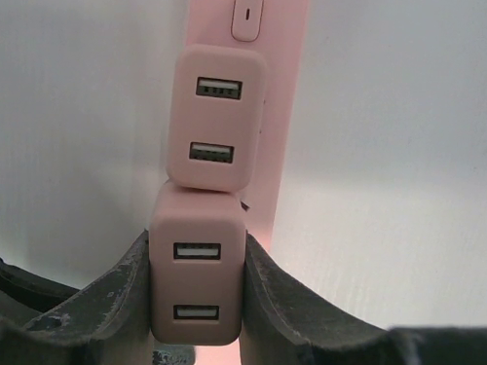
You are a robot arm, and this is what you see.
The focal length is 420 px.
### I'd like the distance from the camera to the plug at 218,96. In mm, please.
Estimated at 120 mm.

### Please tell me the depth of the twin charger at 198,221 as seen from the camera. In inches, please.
The twin charger at 198,221 sits about 4.4 in away.

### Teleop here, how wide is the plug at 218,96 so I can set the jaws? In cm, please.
I'd say 2.6 cm.

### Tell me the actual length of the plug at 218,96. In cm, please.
4.1 cm end to end.

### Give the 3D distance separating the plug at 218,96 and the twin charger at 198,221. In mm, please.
roughly 36 mm

